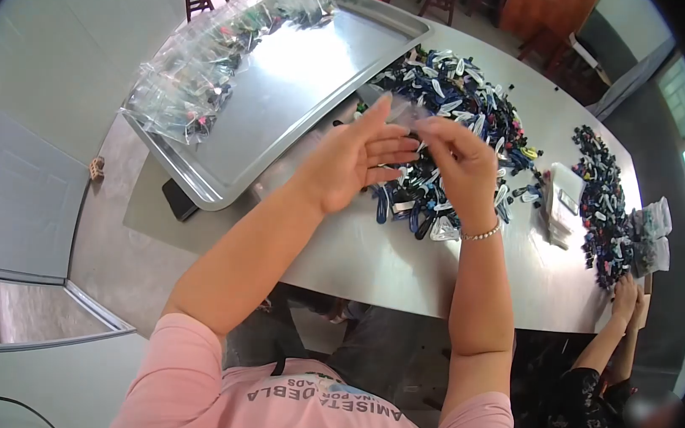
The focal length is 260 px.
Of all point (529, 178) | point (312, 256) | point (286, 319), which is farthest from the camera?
point (286, 319)

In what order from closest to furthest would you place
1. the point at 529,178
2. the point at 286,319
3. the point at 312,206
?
1. the point at 312,206
2. the point at 529,178
3. the point at 286,319

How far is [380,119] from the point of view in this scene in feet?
0.738

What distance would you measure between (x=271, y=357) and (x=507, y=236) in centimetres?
49.7

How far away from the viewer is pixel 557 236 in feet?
1.231

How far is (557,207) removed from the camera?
0.369m

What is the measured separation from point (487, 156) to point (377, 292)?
0.227 meters

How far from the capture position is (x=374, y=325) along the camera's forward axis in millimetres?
502

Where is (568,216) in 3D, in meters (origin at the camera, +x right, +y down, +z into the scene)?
(0.455, -0.002, 0.368)

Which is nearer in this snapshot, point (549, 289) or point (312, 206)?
point (312, 206)

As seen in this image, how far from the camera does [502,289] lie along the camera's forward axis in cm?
26.8

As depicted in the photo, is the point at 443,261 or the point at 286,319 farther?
the point at 286,319

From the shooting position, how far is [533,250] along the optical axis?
37.3 centimetres

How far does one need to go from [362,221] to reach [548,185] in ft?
1.324

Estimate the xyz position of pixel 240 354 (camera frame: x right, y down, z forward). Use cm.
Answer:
(-21.2, 29.5, 45.6)

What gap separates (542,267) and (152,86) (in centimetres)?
76.5

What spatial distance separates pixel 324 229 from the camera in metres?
0.371

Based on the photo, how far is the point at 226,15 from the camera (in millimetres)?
405

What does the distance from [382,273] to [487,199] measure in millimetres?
176

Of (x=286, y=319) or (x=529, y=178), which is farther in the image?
(x=286, y=319)

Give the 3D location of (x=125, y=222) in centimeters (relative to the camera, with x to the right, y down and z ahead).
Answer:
(-39.2, 1.0, 34.8)

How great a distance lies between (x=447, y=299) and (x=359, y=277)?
0.145 meters

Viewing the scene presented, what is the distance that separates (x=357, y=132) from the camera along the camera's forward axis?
0.749 feet
